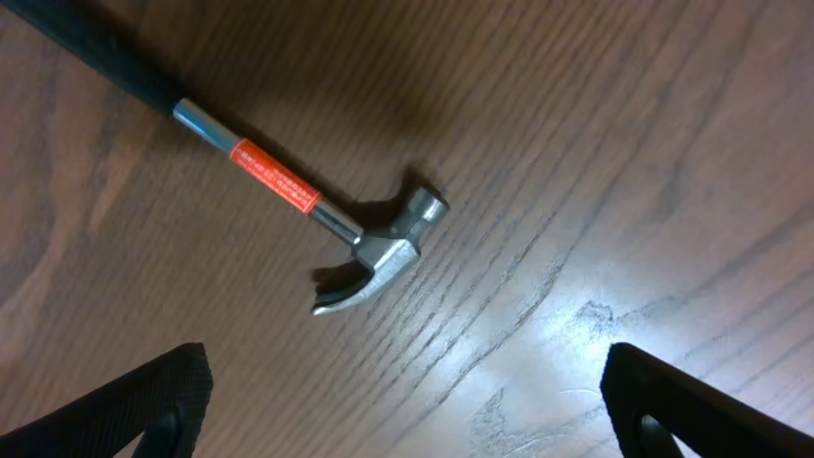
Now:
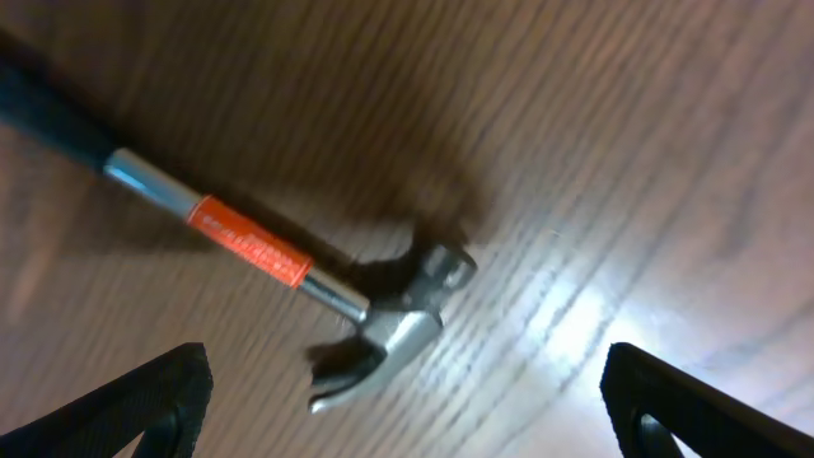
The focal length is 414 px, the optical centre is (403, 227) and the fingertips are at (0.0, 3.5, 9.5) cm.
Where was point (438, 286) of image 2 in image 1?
[417, 219]
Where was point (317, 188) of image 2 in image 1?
[329, 139]
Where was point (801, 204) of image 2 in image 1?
[723, 177]
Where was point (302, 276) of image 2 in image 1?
[312, 204]
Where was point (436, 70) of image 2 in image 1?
[426, 51]
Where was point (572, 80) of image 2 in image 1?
[534, 65]
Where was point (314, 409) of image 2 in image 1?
[316, 312]
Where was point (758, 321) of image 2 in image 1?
[687, 278]
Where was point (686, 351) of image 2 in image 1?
[626, 300]
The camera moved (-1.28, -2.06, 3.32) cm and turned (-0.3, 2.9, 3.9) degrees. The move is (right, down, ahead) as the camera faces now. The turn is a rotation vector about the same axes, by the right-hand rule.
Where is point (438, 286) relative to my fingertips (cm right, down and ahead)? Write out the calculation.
In image 1: (417, 219)
Lens distortion: small
Corrected for the turn = (417, 219) rotated by (0.3, -2.9, -3.9) degrees = (395, 217)
Shift in y = 217 − 286 = -69 px
Pixels from centre = 217 − 227 = -10 px
Depth = (focal length × move down − pixels from centre × move ahead) ÷ shift = (414 × (-2.06) − (-10) × 3.32) ÷ (-69) = (-852.84 − (-33.2)) ÷ (-69) = -819.64 ÷ (-69) = 11.9 cm
Right of the camera = (x − centre x) × depth ÷ focal length = (438 − 403) × 11.9 ÷ 414 = 1.0 cm
Down from the camera = (y − centre y) × depth ÷ focal length = (286 − 227) × 11.9 ÷ 414 = 1.7 cm
Offset = (right, down, depth) − fingertips = (1.0, 1.7, 11.9) − (0.0, 3.5, 9.5) = (1.0, -1.8, 2.4) cm
Would the fingertips close on that exact spot? no
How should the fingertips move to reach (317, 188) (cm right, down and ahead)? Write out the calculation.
In image 1: (329, 139)
Lens distortion: small
Corrected for the turn = (329, 139) rotated by (0.3, -2.9, -3.9) degrees = (301, 142)
Shift in y = 142 − 188 = -46 px
Pixels from centre = 142 − 227 = -85 px
Depth = (focal length × move down − pixels from centre × move ahead) ÷ shift = (414 × (-2.06) − (-85) × 3.32) ÷ (-46) = (-852.84 − (-282.2)) ÷ (-46) = -570.64 ÷ (-46) = 12.4 cm
Right of the camera = (x − centre x) × depth ÷ focal length = (317 − 403) × 12.4 ÷ 414 = -2.6 cm
Down from the camera = (y − centre y) × depth ÷ focal length = (188 − 227) × 12.4 ÷ 414 = -1.2 cm
Offset = (right, down, depth) − fingertips = (-2.6, -1.2, 12.4) − (0.0, 3.5, 9.5) = (-2.6, -4.7, 2.9) cm
Would the fingertips close on that exact spot? no
